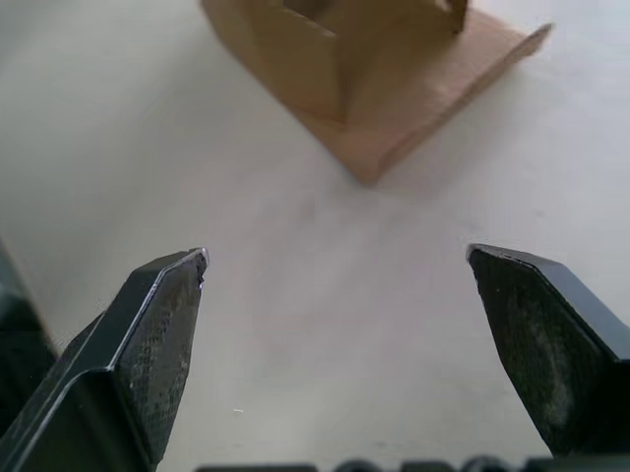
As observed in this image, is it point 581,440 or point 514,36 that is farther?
point 514,36

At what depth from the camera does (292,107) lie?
0.623ft

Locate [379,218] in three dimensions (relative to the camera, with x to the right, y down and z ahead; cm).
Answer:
(2.6, -0.6, 15.7)

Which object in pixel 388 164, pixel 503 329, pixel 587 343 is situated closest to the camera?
pixel 587 343

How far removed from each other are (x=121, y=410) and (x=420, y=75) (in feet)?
0.57

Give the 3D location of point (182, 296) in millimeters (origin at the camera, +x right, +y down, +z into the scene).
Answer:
(-29, 14, 84)

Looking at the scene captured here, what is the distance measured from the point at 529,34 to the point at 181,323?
18.9 centimetres

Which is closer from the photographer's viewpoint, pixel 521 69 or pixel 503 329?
pixel 503 329

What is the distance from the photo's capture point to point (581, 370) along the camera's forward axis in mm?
62

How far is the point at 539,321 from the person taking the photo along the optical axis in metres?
0.07

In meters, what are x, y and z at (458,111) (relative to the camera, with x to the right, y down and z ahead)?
(0.063, -0.054, 0.169)

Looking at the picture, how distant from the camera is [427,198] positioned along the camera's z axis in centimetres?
15.6

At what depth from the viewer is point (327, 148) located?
0.18 m

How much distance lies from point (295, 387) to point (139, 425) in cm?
7.8

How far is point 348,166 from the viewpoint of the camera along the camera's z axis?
0.17 metres

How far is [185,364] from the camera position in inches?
3.31

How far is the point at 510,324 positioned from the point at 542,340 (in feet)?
0.04

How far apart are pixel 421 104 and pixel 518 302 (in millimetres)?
118

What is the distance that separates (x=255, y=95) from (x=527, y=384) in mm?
171

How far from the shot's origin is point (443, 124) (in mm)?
168

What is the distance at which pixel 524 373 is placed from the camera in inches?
3.07

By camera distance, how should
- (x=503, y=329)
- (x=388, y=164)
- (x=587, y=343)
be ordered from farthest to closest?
(x=388, y=164) → (x=503, y=329) → (x=587, y=343)

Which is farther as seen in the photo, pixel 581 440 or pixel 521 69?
pixel 521 69
